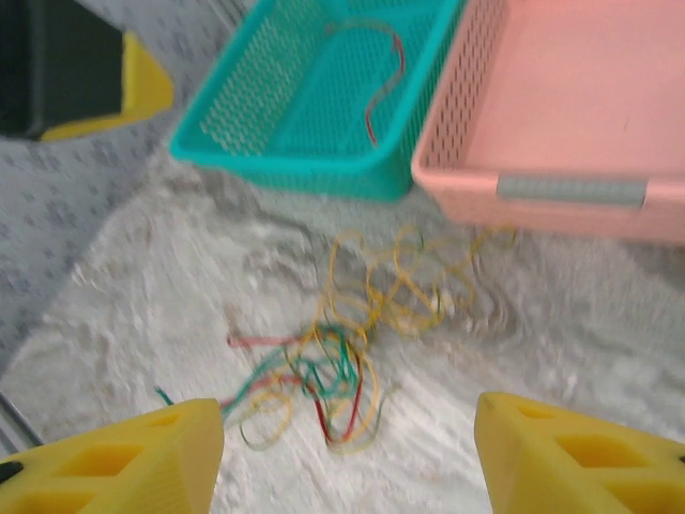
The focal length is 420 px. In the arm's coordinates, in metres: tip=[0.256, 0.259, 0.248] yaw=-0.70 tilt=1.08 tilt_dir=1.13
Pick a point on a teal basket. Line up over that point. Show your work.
Teal basket: pixel (300, 170)
Spot straight below the gripper: (500, 487)
Gap right in the picture ≈ -0.089 m
Gap up in the picture ≈ 0.213 m
Picture right, in the arm's axes = (cos(yaw), sin(yaw)) = (cos(-0.70), sin(-0.70)) = (0.765, -0.644)
Picture up, in the arm's axes = (-sin(yaw), cos(yaw)) = (0.644, 0.765)
Move = gap right * picture right + gap up * picture up = -0.089 * (0.765, -0.644) + 0.213 * (0.644, 0.765) = (0.069, 0.220) m
Goal = tip + move = (0.256, 0.259) + (0.069, 0.220) = (0.325, 0.479) m
Length of the move = sqrt(0.069^2 + 0.220^2) = 0.231 m
Lined up before the move (within 0.02 m)? 0.231 >= 0.02, so no
